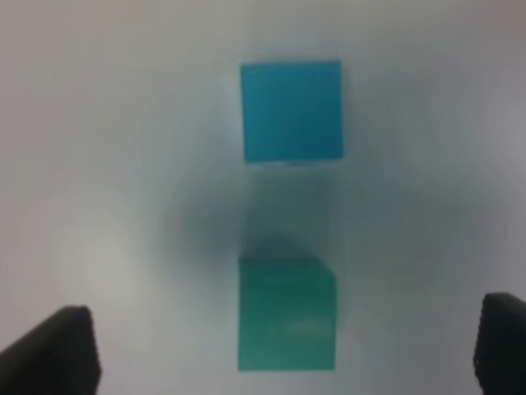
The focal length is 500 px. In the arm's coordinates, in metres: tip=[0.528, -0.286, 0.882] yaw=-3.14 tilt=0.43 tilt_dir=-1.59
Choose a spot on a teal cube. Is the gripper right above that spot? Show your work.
Teal cube: pixel (286, 312)
Spot straight below the gripper: (262, 281)
Error right in the picture ≈ 0.009 m
Error up in the picture ≈ -0.011 m
Picture right, in the arm's axes = (cos(yaw), sin(yaw)) = (cos(-3.14), sin(-3.14)) = (-1.000, -0.002)
Picture up, in the arm's axes = (-sin(yaw), cos(yaw)) = (0.002, -1.000)
Move = error right × picture right + error up × picture up = 0.009 × (-1.000, -0.002) + (-0.011) × (0.002, -1.000) = (-0.009, 0.011) m
Goal = tip + move = (0.528, -0.286) + (-0.009, 0.011) = (0.519, -0.275) m
Distance to move = √((-0.009)² + 0.011²) = 0.014 m
Lined up (within 0.02 m)? 0.014 < 0.02, so yes
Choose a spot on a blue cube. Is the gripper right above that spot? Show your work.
Blue cube: pixel (292, 111)
Spot straight below the gripper: (262, 281)
Error right in the picture ≈ 0.010 m
Error up in the picture ≈ 0.064 m
Picture right, in the arm's axes = (cos(yaw), sin(yaw)) = (cos(-3.14), sin(-3.14)) = (-1.000, -0.002)
Picture up, in the arm's axes = (-sin(yaw), cos(yaw)) = (0.002, -1.000)
Move = error right × picture right + error up × picture up = 0.010 × (-1.000, -0.002) + 0.064 × (0.002, -1.000) = (-0.010, -0.064) m
Goal = tip + move = (0.528, -0.286) + (-0.010, -0.064) = (0.518, -0.350) m
Distance to move = √((-0.010)² + (-0.064)²) = 0.065 m
Lined up (within 0.02 m)? 0.065 ≥ 0.02, so no
